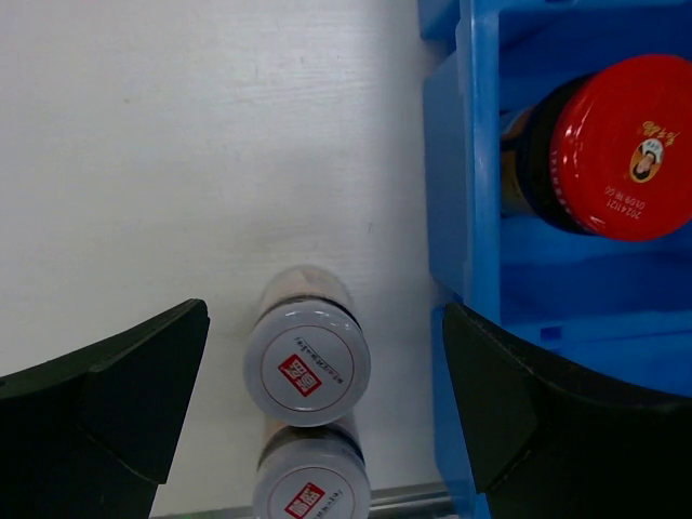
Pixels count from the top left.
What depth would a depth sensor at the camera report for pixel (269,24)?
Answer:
Depth: 258 millimetres.
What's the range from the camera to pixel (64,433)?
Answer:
Approximately 75 millimetres.
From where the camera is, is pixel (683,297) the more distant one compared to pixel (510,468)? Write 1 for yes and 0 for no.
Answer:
1
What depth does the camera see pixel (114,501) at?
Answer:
91 millimetres.
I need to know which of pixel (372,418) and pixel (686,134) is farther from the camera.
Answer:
I'd go with pixel (372,418).
